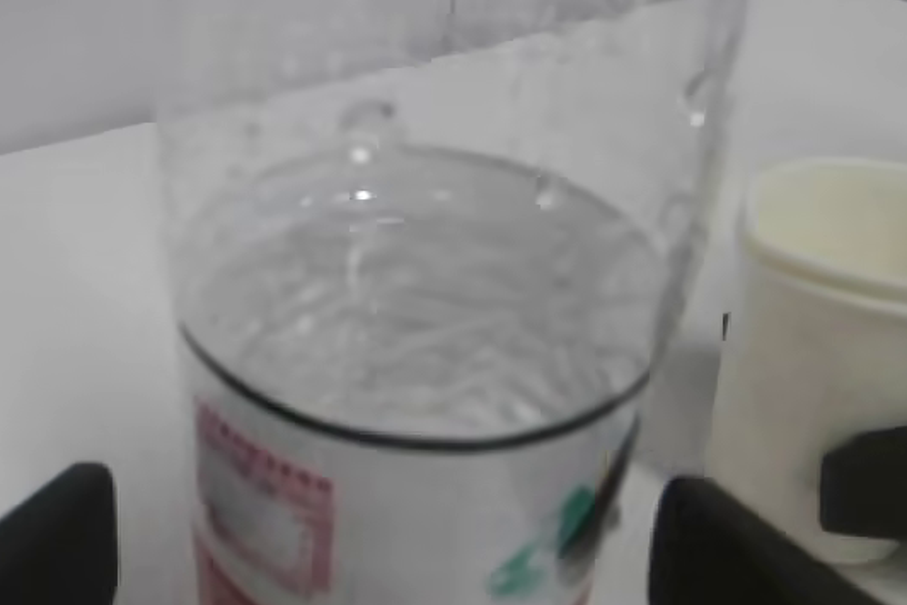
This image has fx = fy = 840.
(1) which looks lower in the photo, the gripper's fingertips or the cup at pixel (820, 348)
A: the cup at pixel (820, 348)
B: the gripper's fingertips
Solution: B
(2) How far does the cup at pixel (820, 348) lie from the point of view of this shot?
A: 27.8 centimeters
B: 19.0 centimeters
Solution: B
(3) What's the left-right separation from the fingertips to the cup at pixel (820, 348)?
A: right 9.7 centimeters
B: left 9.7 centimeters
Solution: A
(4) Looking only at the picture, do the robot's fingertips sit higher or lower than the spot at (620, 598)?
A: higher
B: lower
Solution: A
